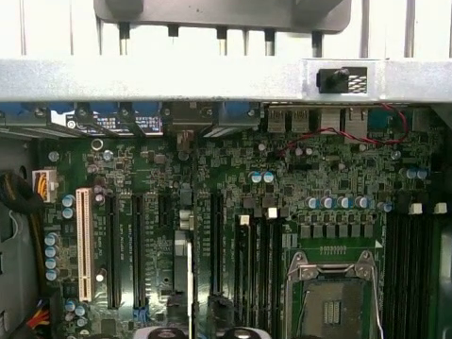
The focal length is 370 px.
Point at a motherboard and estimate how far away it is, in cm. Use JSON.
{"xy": [192, 246], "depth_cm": 23.0}
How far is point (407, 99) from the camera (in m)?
0.143
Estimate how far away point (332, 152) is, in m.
0.294
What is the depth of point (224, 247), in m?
0.295
